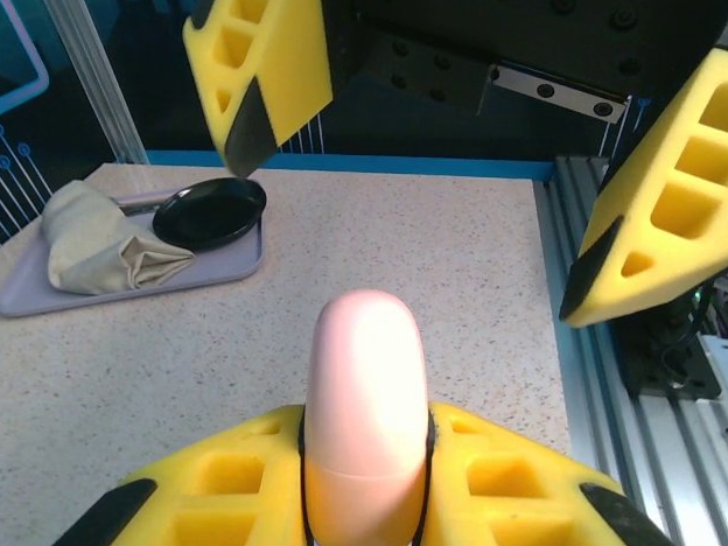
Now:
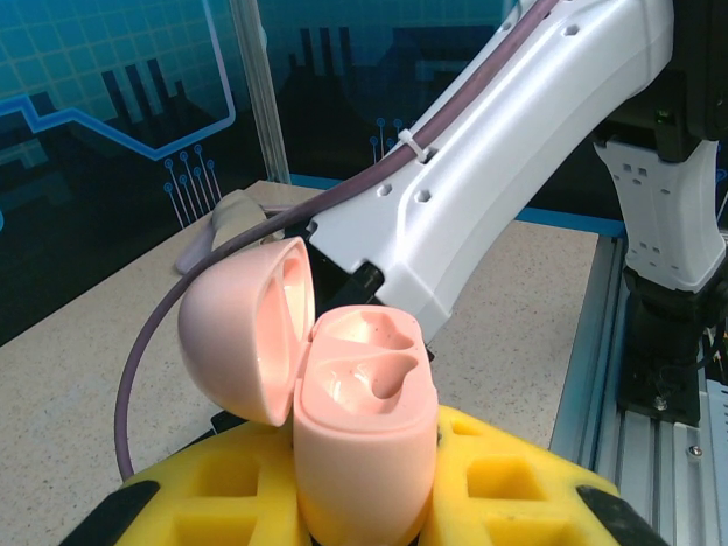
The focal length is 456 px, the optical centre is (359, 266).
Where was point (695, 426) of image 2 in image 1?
[718, 399]
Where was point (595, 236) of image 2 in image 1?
[529, 182]
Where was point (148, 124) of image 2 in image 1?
out of view
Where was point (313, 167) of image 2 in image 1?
[175, 138]
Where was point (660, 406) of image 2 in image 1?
[675, 384]
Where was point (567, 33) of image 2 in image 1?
out of view
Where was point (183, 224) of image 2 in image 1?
out of view
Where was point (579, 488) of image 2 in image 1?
on the gripper
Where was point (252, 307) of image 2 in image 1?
moved
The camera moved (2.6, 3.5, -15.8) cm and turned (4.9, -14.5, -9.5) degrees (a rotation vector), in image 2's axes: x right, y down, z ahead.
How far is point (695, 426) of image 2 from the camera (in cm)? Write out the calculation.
Match in image 1: (718, 399)
Lens distortion: small
Without the rotation = (718, 399) rotated by (-4.9, 14.5, 9.5) degrees = (936, 579)
Parallax in x = 936 - 695 = 241 px
Pixels from centre = 936 - 359 = 577 px
Depth = (focal length × move right - pixels from centre × move ahead) / parallax = (456 × 2.6 - 577 × (-15.8)) / 241 = (1185.6 - (-9116.6)) / 241 = 10302.2 / 241 = 42.7 cm
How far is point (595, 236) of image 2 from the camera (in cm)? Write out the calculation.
Match in image 1: (529, 182)
Lens distortion: small
Without the rotation = (529, 182) rotated by (-4.9, 14.5, 9.5) degrees = (685, 256)
Parallax in x = 685 - 595 = 90 px
Pixels from centre = 685 - 359 = 326 px
Depth = (focal length × move right - pixels from centre × move ahead) / parallax = (456 × 2.6 - 326 × (-15.8)) / 90 = (1185.6 - (-5150.8)) / 90 = 6336.4 / 90 = 70.4 cm
